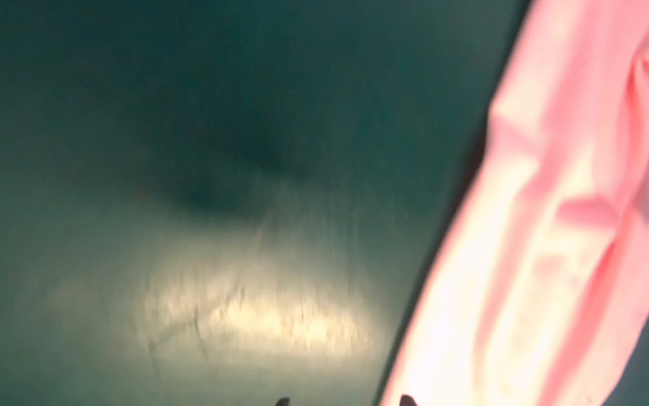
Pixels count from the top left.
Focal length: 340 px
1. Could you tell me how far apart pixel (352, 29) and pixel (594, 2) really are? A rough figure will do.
12cm
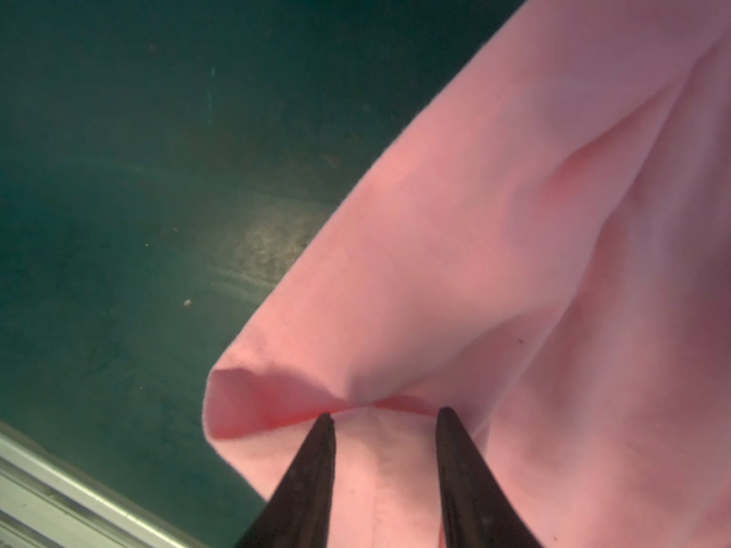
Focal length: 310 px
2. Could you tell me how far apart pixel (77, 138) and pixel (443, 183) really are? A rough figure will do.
12cm
